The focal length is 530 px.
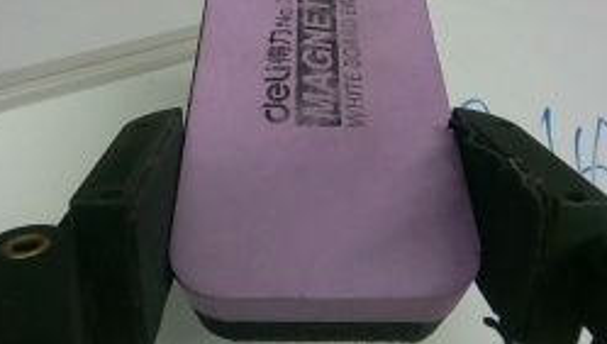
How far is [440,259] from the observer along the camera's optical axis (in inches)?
3.22

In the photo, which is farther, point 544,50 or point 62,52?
point 544,50

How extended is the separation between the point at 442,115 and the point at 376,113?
12 millimetres

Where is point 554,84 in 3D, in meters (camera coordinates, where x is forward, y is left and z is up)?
(0.248, -0.114, 0.041)

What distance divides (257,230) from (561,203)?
0.136ft

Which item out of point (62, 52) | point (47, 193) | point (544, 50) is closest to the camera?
point (47, 193)

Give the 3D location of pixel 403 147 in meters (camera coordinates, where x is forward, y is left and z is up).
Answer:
(0.090, -0.017, 0.004)

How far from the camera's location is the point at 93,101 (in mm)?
184

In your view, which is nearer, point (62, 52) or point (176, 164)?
point (176, 164)

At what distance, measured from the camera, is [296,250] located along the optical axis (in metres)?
0.08

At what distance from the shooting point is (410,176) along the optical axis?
0.09m

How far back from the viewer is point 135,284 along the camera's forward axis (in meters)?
0.07

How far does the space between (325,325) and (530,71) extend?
0.673 ft

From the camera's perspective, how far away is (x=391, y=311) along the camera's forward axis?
81 millimetres

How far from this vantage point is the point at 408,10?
104mm

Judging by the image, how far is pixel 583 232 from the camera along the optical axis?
2.76 inches

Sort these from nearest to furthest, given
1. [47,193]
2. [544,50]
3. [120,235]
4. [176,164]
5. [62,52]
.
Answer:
[120,235], [176,164], [47,193], [62,52], [544,50]

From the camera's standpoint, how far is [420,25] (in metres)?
0.10

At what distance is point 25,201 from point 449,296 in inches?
5.21

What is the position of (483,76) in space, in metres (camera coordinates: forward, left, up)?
(0.239, -0.080, 0.043)

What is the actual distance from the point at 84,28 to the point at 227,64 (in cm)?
15.3

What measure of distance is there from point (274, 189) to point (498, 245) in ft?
0.11
